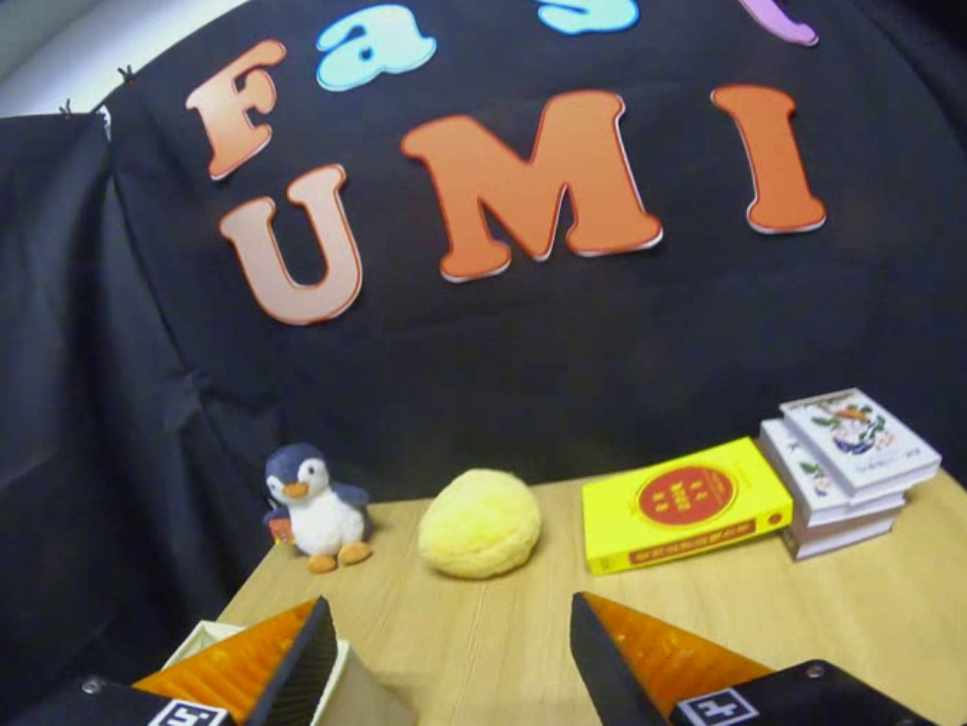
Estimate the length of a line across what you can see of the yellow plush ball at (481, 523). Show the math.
Real span ≈ 15.6 cm
Endpoints: (419, 523), (540, 523)
Span in pixels = 540 − 419 = 121 px
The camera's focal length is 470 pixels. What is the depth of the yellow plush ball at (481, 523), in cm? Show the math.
Depth = focal length × real span ÷ span in pixels = 470 × 15.6 ÷ 121 = 60.6 cm
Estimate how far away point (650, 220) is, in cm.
60.3
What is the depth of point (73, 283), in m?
0.775
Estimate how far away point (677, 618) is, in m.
0.423
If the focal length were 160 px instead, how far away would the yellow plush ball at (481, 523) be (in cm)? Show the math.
Depth = focal length × real span ÷ span in pixels = 160 × 15.6 ÷ 121 = 20.6 cm
